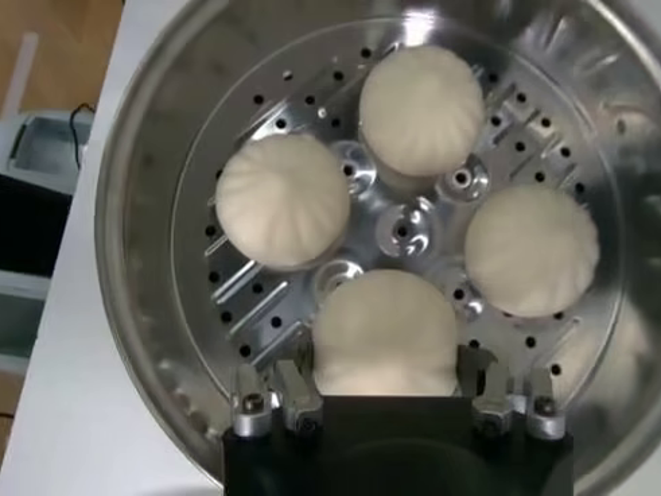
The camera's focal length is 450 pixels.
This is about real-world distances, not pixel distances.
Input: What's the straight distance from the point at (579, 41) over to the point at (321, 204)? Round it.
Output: 16cm.
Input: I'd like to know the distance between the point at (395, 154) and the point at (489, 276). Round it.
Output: 9cm.
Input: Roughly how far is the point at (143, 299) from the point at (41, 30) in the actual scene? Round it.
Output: 150cm.
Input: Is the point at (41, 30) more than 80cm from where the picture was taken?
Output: Yes.
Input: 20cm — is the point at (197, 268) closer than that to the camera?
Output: No.
